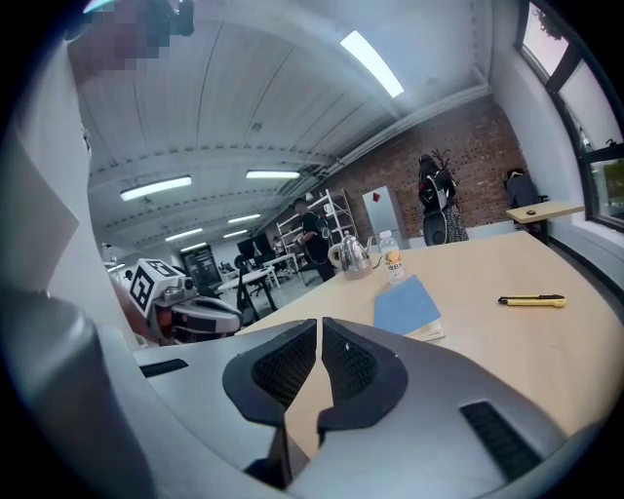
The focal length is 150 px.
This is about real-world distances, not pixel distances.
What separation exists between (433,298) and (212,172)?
3527mm

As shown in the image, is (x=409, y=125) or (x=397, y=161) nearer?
(x=409, y=125)

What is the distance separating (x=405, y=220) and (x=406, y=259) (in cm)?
252.1

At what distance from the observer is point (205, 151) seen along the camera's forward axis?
5.594 feet

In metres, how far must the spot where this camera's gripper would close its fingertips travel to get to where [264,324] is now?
0.510

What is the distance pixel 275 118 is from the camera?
168.0 centimetres

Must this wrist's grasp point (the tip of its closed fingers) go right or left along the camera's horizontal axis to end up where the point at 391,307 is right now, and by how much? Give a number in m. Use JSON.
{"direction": "right", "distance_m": 0.207}

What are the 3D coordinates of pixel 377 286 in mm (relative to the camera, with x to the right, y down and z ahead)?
(235, 145, 543)

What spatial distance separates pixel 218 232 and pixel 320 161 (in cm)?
402.3

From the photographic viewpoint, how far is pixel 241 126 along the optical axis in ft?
5.246

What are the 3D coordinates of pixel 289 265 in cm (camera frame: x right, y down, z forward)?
(-88.6, 50.9, 444.5)

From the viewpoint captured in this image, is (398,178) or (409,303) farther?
(398,178)

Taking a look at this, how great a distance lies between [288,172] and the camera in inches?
114.54

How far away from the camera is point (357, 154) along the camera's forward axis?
2.813 metres

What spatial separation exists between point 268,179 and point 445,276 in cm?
397.1

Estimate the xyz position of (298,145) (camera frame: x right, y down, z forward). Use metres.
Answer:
(-0.379, -2.063, 2.552)

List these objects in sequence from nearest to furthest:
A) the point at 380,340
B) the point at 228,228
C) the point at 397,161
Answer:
the point at 380,340, the point at 397,161, the point at 228,228

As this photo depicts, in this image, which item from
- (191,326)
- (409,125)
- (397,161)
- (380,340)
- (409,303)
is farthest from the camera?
(397,161)

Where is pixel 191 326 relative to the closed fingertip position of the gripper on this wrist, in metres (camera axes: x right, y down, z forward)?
(-0.173, 0.057, 0.050)

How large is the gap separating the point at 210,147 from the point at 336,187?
2941 mm

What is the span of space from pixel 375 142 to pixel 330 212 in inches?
72.65

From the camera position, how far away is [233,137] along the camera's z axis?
5.767ft

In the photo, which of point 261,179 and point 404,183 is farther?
point 261,179

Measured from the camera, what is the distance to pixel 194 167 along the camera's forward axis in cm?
191.8

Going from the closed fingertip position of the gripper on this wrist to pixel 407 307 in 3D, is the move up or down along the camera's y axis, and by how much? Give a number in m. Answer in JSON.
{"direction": "down", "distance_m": 0.098}

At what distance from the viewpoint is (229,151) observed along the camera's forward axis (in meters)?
1.949

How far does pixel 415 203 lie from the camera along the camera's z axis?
2479 millimetres
